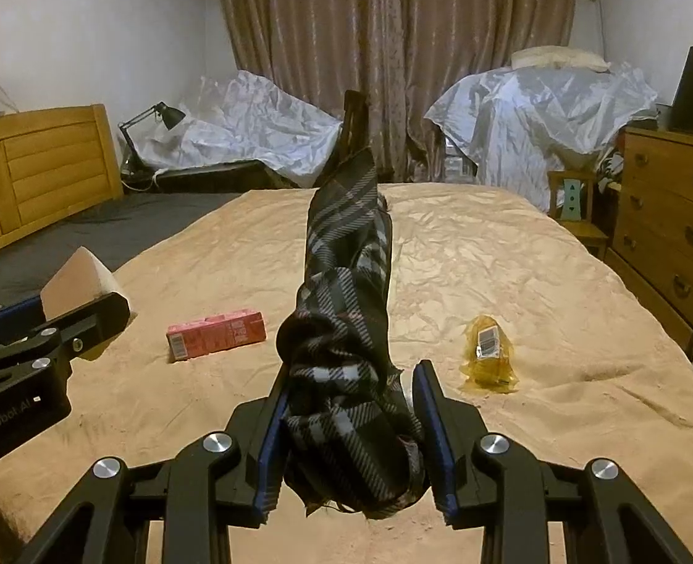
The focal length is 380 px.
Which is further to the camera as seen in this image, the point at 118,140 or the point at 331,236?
the point at 118,140

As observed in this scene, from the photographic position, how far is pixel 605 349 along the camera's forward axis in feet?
1.331

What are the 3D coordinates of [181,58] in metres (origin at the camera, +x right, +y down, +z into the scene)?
(-1.188, -1.578, 2.173)

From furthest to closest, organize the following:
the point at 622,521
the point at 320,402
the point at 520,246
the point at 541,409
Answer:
the point at 520,246
the point at 541,409
the point at 320,402
the point at 622,521

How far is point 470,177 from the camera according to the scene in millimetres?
2064

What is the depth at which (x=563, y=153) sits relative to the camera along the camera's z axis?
167.3cm

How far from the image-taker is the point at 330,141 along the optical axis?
219.6 centimetres

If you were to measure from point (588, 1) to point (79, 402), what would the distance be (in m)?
3.451

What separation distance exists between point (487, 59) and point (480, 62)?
0.059 m

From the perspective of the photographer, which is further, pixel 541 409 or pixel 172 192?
pixel 172 192

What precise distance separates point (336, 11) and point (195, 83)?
1.132 metres

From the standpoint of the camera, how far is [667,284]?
1039 mm

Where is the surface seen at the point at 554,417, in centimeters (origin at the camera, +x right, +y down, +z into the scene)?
(21.1, 14.0, 32.6)

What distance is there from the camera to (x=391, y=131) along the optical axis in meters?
2.451

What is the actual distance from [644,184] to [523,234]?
3.129 feet

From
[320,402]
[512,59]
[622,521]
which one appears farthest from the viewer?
[512,59]

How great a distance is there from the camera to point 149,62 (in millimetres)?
1860

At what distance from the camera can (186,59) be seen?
222.2cm

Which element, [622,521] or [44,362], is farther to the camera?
[44,362]

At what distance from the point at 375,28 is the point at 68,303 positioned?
8.825 feet

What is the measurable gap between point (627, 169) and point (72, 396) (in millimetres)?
2013

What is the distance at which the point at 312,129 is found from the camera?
7.517 feet

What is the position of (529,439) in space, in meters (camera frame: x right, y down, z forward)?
(0.173, 0.152, 0.311)
